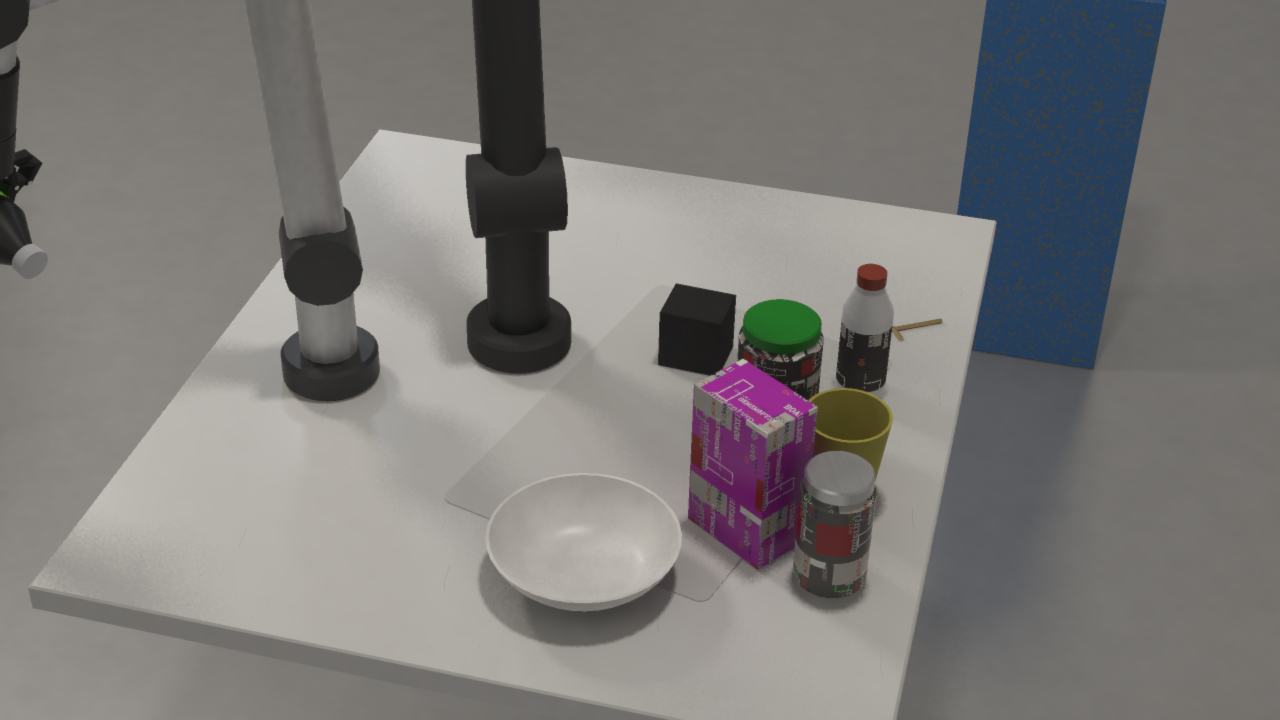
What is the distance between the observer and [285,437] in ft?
6.18

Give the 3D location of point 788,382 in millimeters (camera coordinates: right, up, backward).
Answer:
(143, -22, -1820)

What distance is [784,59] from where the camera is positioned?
4.22 m

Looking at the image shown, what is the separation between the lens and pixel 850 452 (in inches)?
68.59

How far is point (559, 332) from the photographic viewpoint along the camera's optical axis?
77.86 inches

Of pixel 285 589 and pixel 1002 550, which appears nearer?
pixel 285 589

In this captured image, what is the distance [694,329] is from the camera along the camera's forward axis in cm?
194.9

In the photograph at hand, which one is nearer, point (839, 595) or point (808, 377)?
point (839, 595)

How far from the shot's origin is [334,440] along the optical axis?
188.0 centimetres

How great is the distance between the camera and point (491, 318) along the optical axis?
6.489 feet

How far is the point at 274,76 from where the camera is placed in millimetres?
1732

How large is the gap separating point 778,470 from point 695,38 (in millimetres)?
2748

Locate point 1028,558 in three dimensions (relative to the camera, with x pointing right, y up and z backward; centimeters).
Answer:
(59.3, -30.3, -289.2)

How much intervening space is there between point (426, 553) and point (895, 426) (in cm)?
49.8

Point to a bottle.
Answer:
(866, 333)

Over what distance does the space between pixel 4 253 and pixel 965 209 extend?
1.83 metres

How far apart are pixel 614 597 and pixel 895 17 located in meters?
3.01

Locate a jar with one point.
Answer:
[834, 524]

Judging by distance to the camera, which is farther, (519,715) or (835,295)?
(519,715)
